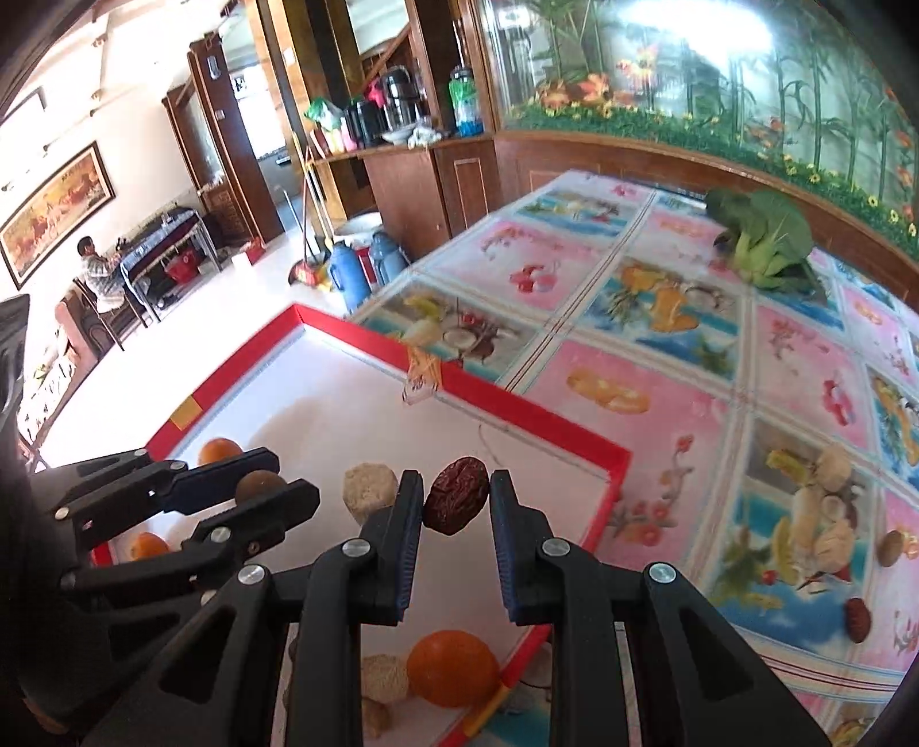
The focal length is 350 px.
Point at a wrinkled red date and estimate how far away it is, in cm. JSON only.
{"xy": [457, 506], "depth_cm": 11.1}
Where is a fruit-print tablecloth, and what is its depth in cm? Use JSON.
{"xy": [661, 368], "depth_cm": 20.2}
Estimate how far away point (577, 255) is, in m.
0.305
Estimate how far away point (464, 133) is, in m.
1.083
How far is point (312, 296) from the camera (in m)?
1.887
